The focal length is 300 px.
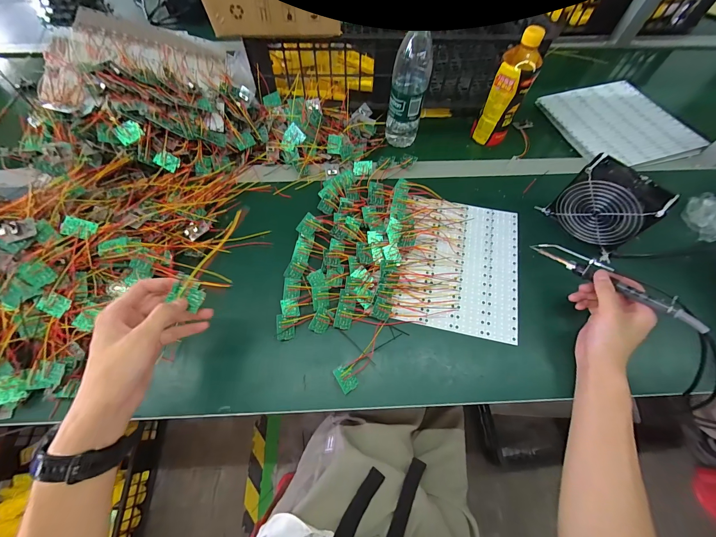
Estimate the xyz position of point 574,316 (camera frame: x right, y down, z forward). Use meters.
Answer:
(0.317, 0.070, 0.441)

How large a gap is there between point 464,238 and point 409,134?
0.260 meters

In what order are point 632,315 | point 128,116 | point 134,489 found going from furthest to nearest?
point 134,489 > point 128,116 > point 632,315

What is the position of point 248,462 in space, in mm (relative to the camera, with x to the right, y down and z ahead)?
(-363, 641, 995)

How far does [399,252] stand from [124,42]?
0.619 meters

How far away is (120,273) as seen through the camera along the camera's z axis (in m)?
0.443

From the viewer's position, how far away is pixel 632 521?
11.98 inches

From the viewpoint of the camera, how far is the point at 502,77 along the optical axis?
523 mm

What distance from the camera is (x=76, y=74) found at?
0.477 meters

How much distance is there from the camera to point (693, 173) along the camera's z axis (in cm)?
61.1

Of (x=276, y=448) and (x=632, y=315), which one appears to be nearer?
(x=632, y=315)

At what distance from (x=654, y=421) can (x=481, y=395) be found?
961 millimetres

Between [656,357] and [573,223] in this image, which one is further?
[573,223]

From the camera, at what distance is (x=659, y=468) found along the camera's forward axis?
969 millimetres

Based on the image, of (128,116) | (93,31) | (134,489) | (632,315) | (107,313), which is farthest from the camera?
(134,489)

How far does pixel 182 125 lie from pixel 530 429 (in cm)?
124.6

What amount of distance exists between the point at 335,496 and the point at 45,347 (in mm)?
440

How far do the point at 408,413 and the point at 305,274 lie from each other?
0.315 m

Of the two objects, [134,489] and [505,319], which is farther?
[134,489]

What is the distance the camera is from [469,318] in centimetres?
45.5

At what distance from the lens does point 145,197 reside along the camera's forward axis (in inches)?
19.47

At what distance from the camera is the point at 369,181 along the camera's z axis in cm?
56.3

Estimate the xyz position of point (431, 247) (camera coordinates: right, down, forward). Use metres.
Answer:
(0.124, -0.036, 0.509)
